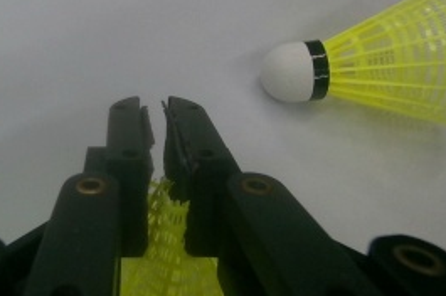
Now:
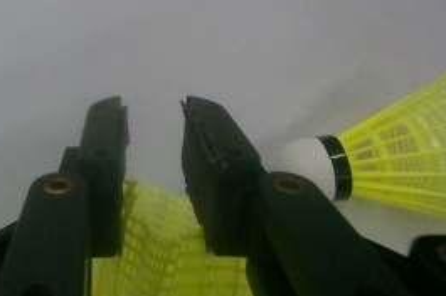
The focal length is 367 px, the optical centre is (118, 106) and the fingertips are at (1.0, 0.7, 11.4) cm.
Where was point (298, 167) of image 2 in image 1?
[279, 68]
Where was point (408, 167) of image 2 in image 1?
[382, 62]
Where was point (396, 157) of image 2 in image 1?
[373, 54]
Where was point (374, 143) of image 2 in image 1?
[353, 43]
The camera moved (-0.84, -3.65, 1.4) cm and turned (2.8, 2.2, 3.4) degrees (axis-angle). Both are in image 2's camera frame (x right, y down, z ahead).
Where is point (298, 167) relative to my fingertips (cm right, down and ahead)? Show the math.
Match in image 1: (279, 68)
Lens distortion: small
Without the rotation = (279, 68) rotated by (-2.8, -2.2, -3.4) degrees = (260, 78)
Parallax in y = 78 − 167 = -89 px
Pixels from centre = 78 − 106 = -28 px
Depth = (focal length × move down − pixels from centre × move ahead) / parallax = (367 × (-3.65) − (-28) × 1.4) / (-89) = (-1339.55 − (-39.2)) / (-89) = -1300.35 / (-89) = 14.6 cm
Right of the camera = (x − centre x) × depth / focal length = (298 − 118) × 14.6 / 367 = 7.2 cm
Down from the camera = (y − centre y) × depth / focal length = (167 − 106) × 14.6 / 367 = 2.4 cm
Offset = (right, down, depth) − fingertips = (7.2, 2.4, 14.6) − (1.0, 0.7, 11.4) = (6.2, 1.7, 3.2) cm
Between the fingers? no
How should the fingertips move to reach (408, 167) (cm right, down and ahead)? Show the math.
Match in image 1: (382, 62)
Lens distortion: small
Without the rotation = (382, 62) rotated by (-2.8, -2.2, -3.4) degrees = (357, 66)
Parallax in y = 66 − 167 = -101 px
Pixels from centre = 66 − 106 = -40 px
Depth = (focal length × move down − pixels from centre × move ahead) / parallax = (367 × (-3.65) − (-40) × 1.4) / (-101) = (-1339.55 − (-56)) / (-101) = -1283.55 / (-101) = 12.7 cm
Right of the camera ≈ 10.2 cm
Down from the camera ≈ 2.1 cm
Offset = (right, down, depth) − fingertips = (10.2, 2.1, 12.7) − (1.0, 0.7, 11.4) = (9.2, 1.4, 1.3) cm
Between the fingers? no
